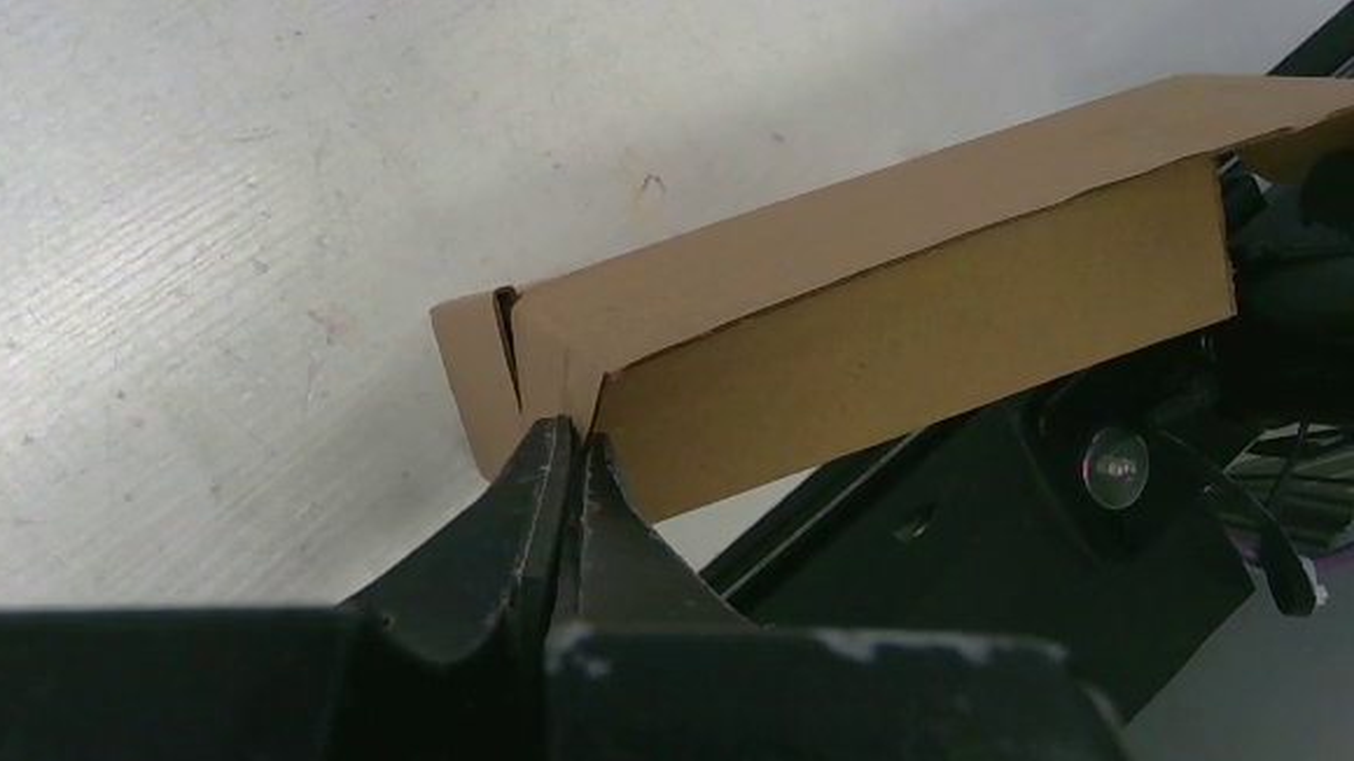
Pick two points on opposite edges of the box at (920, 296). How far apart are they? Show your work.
True size ~ 18.5 cm
Endpoints: (469, 437), (1218, 204)
Size in the image = sqrt((1218 - 469)**2 + (437 - 204)**2) = 784 px
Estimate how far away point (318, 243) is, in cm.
24.7
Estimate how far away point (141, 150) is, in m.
0.23
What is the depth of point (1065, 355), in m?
0.20
